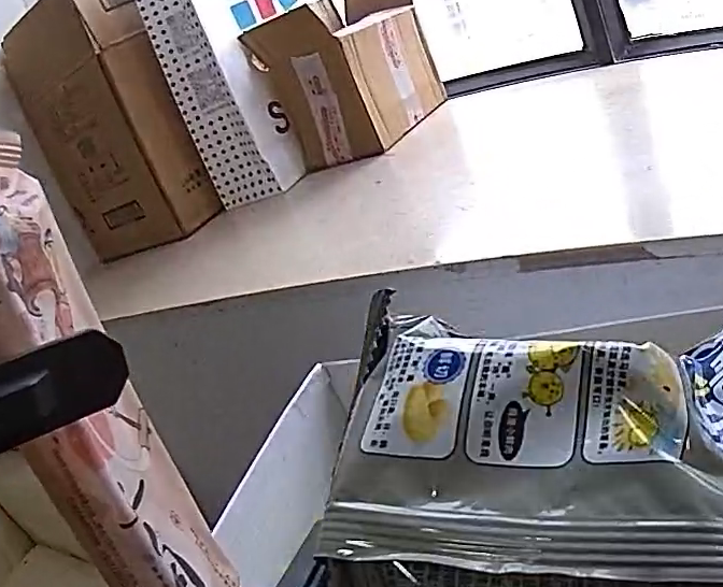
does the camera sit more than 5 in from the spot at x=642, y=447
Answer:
No.
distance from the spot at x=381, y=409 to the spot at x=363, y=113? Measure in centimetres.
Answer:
The distance is about 72.9 cm.
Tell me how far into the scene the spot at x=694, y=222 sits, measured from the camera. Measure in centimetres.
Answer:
Approximately 37.0 cm.
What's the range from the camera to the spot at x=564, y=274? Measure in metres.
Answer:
The depth is 0.412 m.
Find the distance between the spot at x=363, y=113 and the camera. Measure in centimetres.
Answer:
The spot at x=363, y=113 sits about 80.0 cm away.
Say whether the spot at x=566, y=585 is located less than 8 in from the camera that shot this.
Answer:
Yes.
